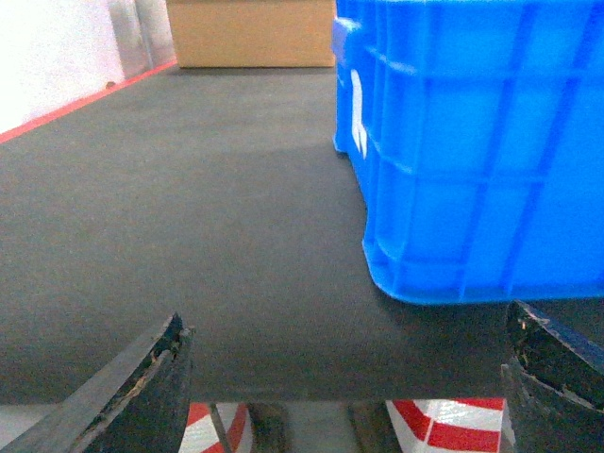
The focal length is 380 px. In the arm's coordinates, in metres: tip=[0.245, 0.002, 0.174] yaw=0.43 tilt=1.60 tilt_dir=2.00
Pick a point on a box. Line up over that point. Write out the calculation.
Box: pixel (482, 150)
Where the gripper would land: below the picture
Gap right in the picture ~ 0.072 m
Gap up in the picture ~ 0.098 m
Picture right, in the arm's axes = (cos(yaw), sin(yaw)) = (cos(0.43), sin(0.43)) = (0.909, 0.417)
Picture up, in the arm's axes = (-sin(yaw), cos(yaw)) = (-0.417, 0.909)
Move = gap right * picture right + gap up * picture up = 0.072 * (0.909, 0.417) + 0.098 * (-0.417, 0.909) = (0.025, 0.119) m
New position = tip + move = (0.245, 0.002) + (0.025, 0.119) = (0.270, 0.121) m
Distance to move = sqrt(0.025**2 + 0.119**2) = 0.122 m
Already lined up (within 0.02 m)? 0.122 >= 0.02, so no
